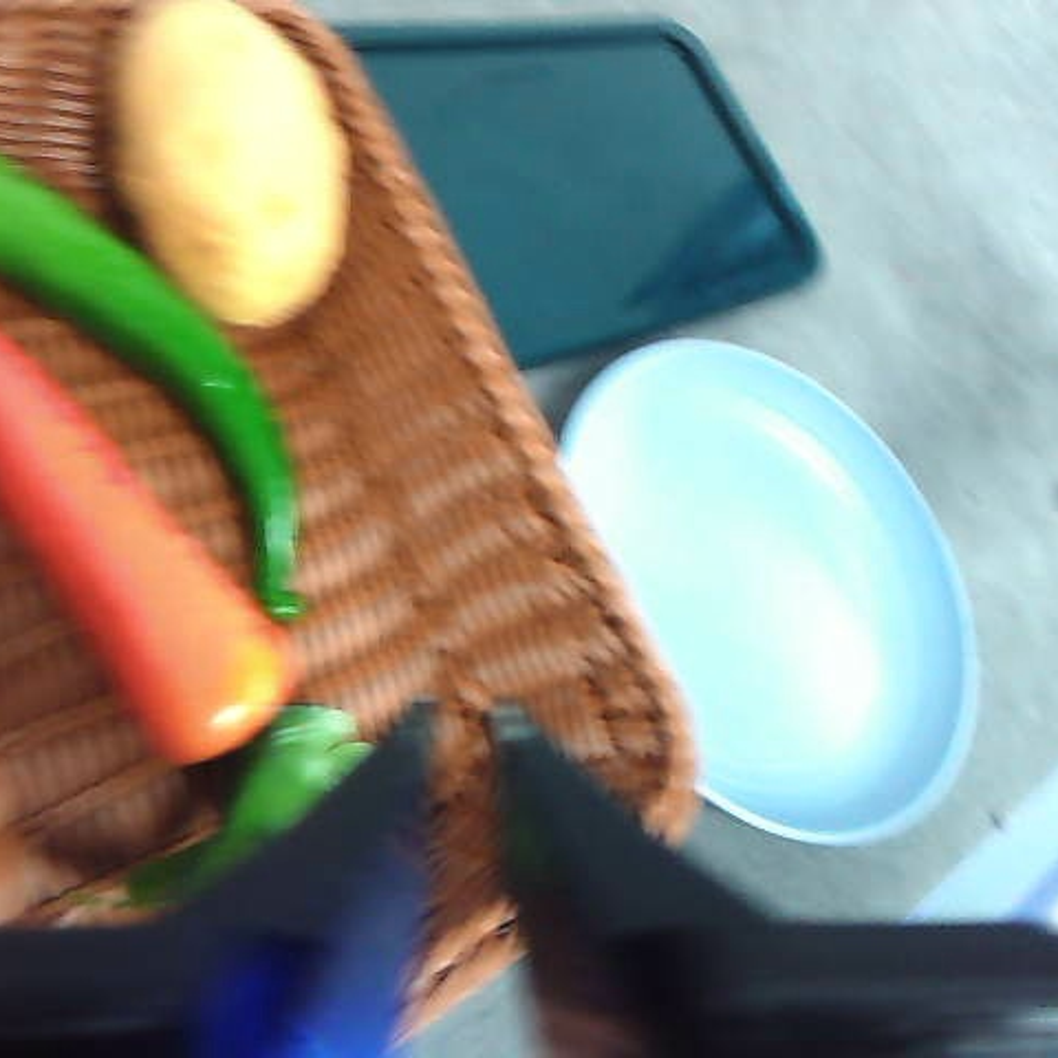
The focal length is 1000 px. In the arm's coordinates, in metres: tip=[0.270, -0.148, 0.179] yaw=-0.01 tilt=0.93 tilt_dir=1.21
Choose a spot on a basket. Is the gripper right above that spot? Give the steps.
Basket: pixel (558, 640)
Spot straight below the gripper: (203, 902)
Error right in the image ≈ 0.087 m
Error up in the image ≈ 0.073 m
Image right, in the arm's axes = (cos(yaw), sin(yaw)) = (cos(-0.01), sin(-0.01)) = (1.000, -0.010)
Image up, in the arm's axes = (-sin(yaw), cos(yaw)) = (0.010, 1.000)
Move = error right × image right + error up × image up = 0.087 × (1.000, -0.010) + 0.073 × (0.010, 1.000) = (0.088, 0.072) m
Target = tip + move = (0.270, -0.148) + (0.088, 0.072) = (0.358, -0.076) m
Distance to move = √(0.088² + 0.072²) = 0.114 m
Lined up (within 0.02 m)? 0.114 ≥ 0.02, so no
